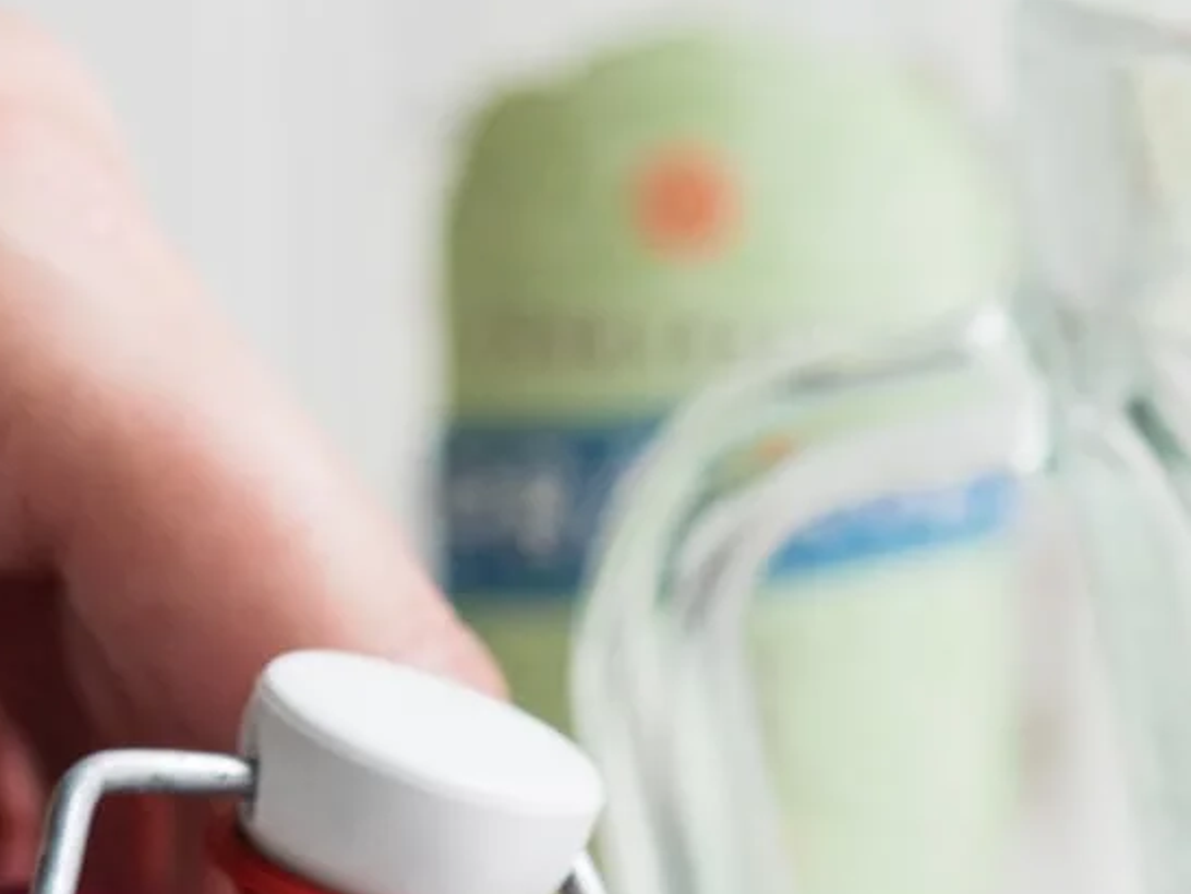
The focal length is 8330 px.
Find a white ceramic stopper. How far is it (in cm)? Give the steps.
Location: (415, 790)
Edge pixels: (241, 722), (576, 858)
Apparent size = sqrt((576 - 241)**2 + (858 - 722)**2) = 362 px
Actual size ~ 2.6 cm
Depth = focal length * actual size / apparent size = 8330 * 2.6 / 362 = 59.8 cm
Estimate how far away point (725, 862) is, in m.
0.732
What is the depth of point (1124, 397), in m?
0.694
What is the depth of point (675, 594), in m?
0.727
